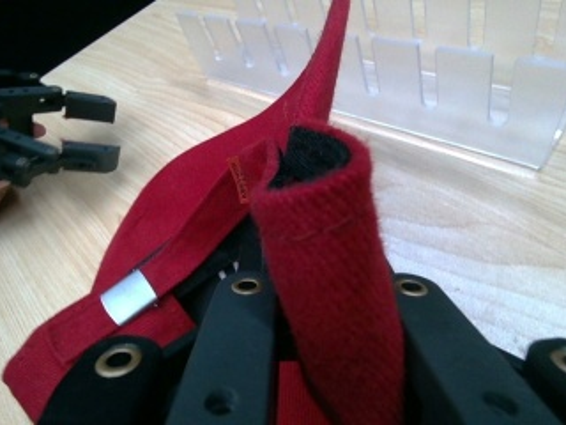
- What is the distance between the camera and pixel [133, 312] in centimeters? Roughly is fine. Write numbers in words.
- eighteen centimetres
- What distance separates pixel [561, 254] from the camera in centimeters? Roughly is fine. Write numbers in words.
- nineteen centimetres
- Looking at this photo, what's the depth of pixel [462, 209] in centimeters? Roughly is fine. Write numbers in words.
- twenty-two centimetres
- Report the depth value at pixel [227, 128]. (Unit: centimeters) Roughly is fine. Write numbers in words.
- thirty-two centimetres
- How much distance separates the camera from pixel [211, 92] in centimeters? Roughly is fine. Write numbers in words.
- thirty-six centimetres
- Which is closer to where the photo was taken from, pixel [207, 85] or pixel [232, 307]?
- pixel [232, 307]
